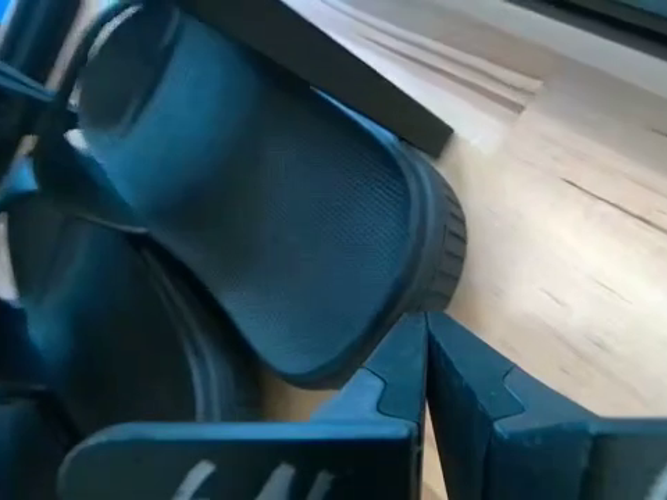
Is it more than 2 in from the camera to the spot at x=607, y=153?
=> Yes.
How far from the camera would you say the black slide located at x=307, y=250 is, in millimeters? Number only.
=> 137
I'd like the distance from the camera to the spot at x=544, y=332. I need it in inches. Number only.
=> 4.6
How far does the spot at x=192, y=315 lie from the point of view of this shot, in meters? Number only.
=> 0.170
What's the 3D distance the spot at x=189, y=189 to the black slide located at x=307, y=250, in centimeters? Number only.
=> 6.7
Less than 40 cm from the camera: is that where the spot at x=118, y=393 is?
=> Yes.
